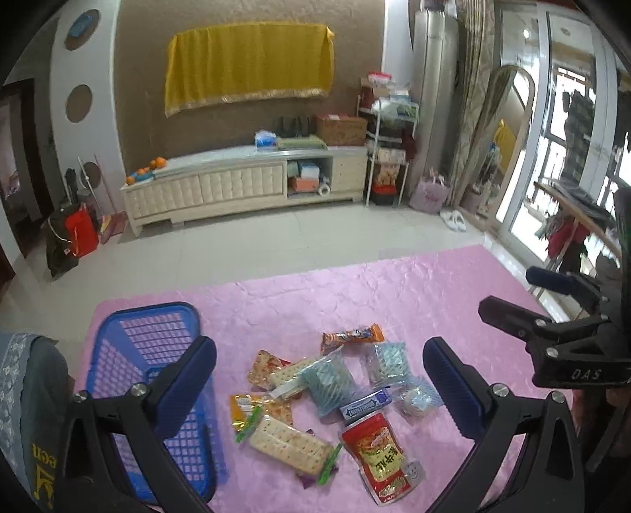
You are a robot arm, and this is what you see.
### Find the distance between the spot at (223, 433) and the camera.
Approximately 25.1 centimeters.

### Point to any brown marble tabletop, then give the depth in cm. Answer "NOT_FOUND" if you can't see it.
NOT_FOUND

### Locate a blue plastic basket with one point. Answer "NOT_FOUND" if you can't see it.
(127, 341)

### Looking at this photo, what's the depth of the red pouch? Answer "NOT_FOUND" if you can't see it.
Approximately 22.3 centimeters.

